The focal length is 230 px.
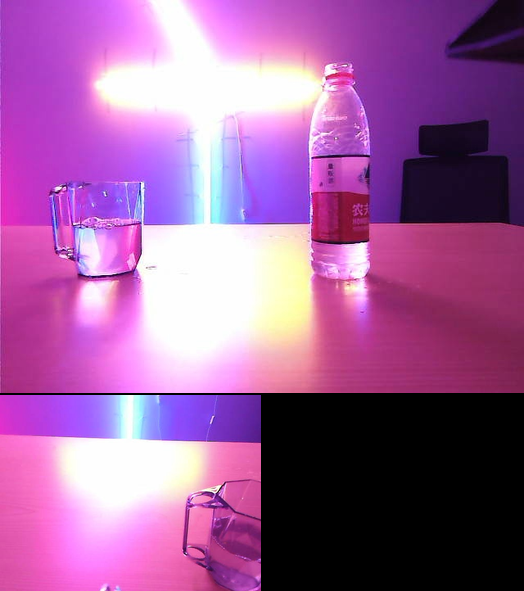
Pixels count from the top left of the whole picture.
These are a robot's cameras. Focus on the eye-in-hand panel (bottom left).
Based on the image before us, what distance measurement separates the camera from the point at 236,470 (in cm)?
53.2

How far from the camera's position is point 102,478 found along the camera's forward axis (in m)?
0.491

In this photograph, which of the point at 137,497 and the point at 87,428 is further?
the point at 87,428

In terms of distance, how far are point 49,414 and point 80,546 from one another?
1668mm

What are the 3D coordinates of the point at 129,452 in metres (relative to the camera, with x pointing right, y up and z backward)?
(-0.002, 0.108, -0.627)

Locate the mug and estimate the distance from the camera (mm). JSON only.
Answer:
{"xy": [244, 532], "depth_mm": 212}

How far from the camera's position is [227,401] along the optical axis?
5.349 feet

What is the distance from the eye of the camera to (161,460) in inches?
22.69

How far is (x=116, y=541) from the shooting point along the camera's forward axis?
32.4 cm

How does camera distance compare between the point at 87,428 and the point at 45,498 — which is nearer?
the point at 45,498

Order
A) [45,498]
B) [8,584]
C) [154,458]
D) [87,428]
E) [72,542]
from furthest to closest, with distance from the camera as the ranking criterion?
[87,428]
[154,458]
[45,498]
[72,542]
[8,584]

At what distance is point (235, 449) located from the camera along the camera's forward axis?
654 mm

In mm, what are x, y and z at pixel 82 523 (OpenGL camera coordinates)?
(-74, -47, -358)

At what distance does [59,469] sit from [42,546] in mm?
249

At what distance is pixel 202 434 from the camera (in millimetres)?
1742

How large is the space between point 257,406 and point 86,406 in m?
1.195

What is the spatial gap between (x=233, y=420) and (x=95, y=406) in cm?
98.8

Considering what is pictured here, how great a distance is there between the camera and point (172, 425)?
172.4cm
